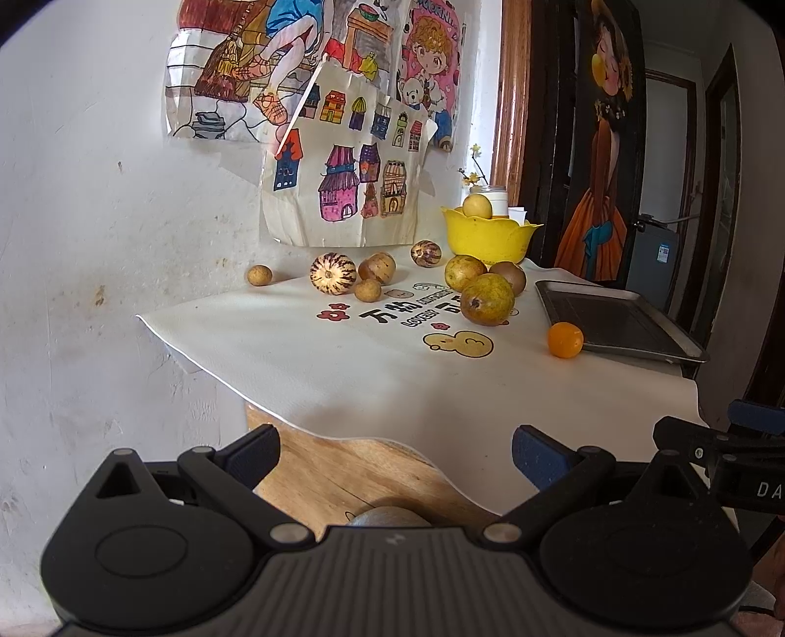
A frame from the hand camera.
Suppose a tracker confused the two and placed the white jar at x=497, y=193 at the striped round fruit at x=333, y=273's location. In the image, is its error toward the left or right?
Answer:
left
Because of the orange dress at x=595, y=235, which side of the frame is the safe lane, right or left?
Answer:
left
Of the striped round fruit at x=333, y=273 or the orange dress at x=595, y=235, which one would someone be wrong to call the one on the left in this photo?
Answer:
the orange dress
A rangefinder aimed at the striped round fruit at x=333, y=273 accidentally measured the orange dress at x=595, y=235 instead. Is the resulting reading for the striped round fruit at x=333, y=273 too high or too low?
Answer:
too high
